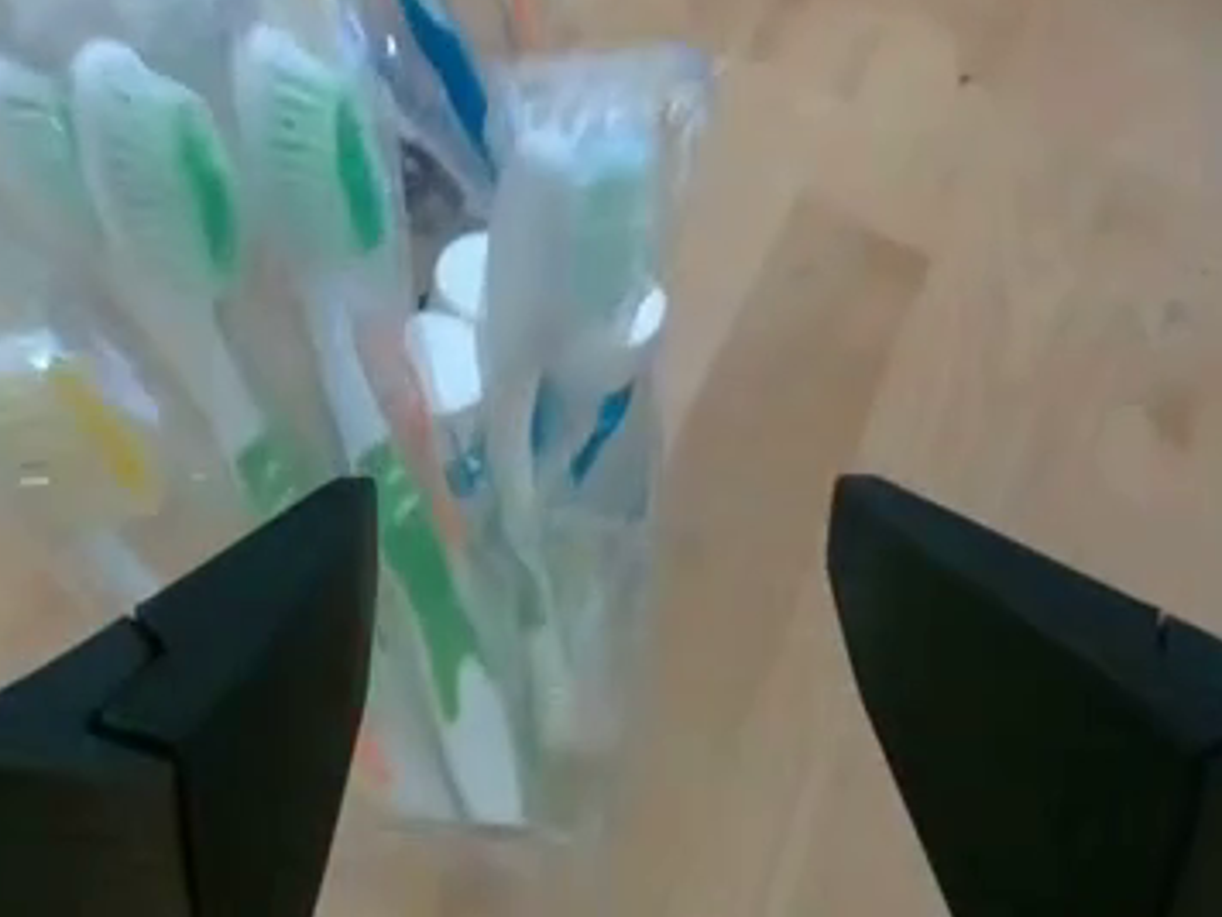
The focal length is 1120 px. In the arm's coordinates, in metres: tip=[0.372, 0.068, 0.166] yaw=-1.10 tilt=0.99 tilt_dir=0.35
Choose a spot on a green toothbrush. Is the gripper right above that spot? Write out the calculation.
Green toothbrush: pixel (307, 125)
Going straight down, the gripper lands at: (416, 853)
Offset right in the image ~ -0.033 m
Offset up in the image ~ 0.045 m
Image right, in the arm's axes = (cos(yaw), sin(yaw)) = (cos(-1.10), sin(-1.10)) = (0.454, -0.891)
Image up, in the arm's axes = (-sin(yaw), cos(yaw)) = (0.891, 0.454)
Move = offset right * image right + offset up * image up = -0.033 * (0.454, -0.891) + 0.045 * (0.891, 0.454) = (0.025, 0.050) m
Goal = tip + move = (0.372, 0.068) + (0.025, 0.050) = (0.397, 0.118) m
Distance to move = sqrt(0.025**2 + 0.050**2) = 0.056 m
Lined up (within 0.02 m)? 0.056 >= 0.02, so no
